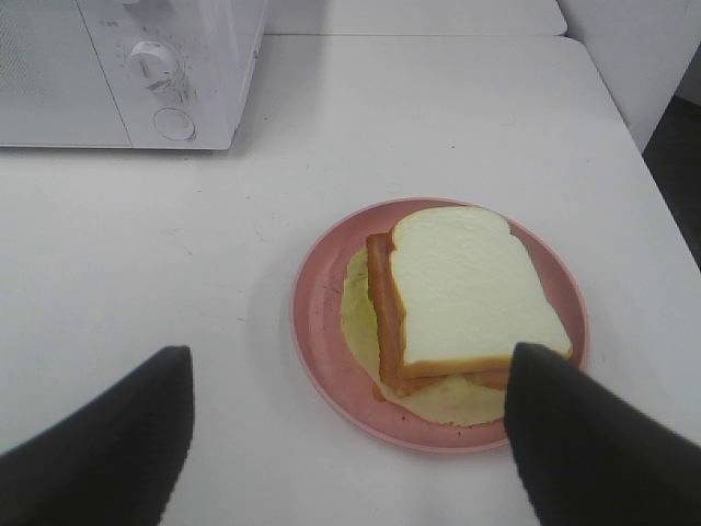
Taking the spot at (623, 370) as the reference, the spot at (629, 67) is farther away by 0.195 m.
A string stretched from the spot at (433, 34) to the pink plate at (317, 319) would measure 0.458 m.
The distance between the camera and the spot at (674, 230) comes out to 0.475 m.
